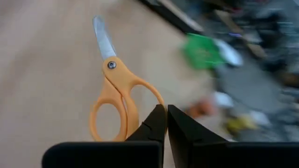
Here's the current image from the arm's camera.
Pixel 79,113 from pixel 3,34, distance (m)? Answer: 0.140 meters.
Give me the depth of the orange scissors at 116,91. Give it in m. Answer: 0.105 meters.
Compute the depth of pixel 47,117 in camera coordinates. Give it in m. Answer: 0.179 meters.
Roughly how much farther back than pixel 125,97 is pixel 18,102 (m)? Answer: 0.066 meters.
